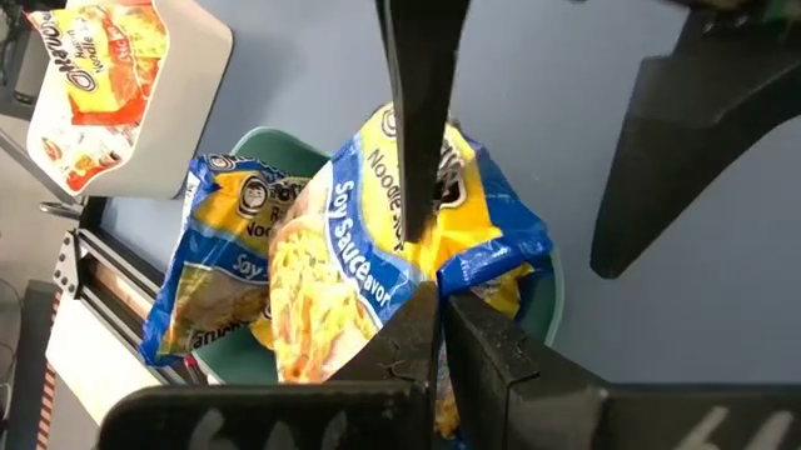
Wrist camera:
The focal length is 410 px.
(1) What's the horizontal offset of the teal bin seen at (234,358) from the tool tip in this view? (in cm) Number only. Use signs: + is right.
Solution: -11.3
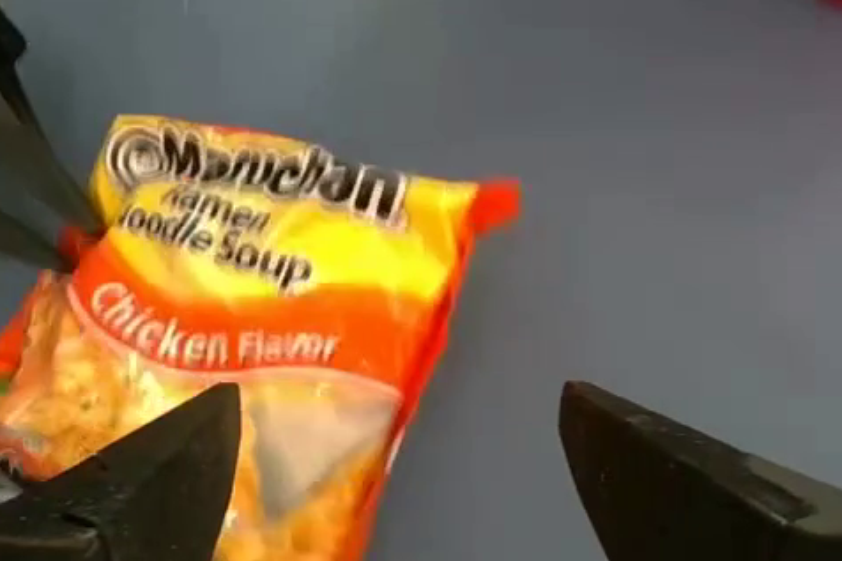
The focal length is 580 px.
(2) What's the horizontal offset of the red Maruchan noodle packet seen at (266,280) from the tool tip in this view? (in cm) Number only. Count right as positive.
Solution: -3.3
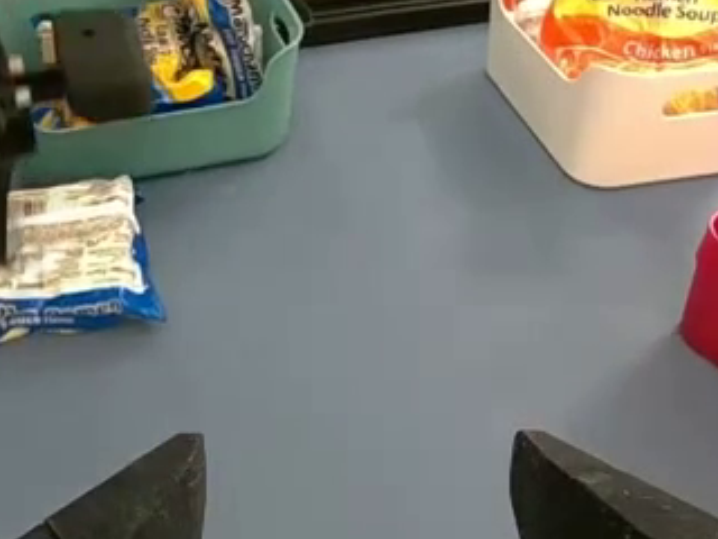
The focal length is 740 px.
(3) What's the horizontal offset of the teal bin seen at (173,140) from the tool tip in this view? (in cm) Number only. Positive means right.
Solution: -9.2
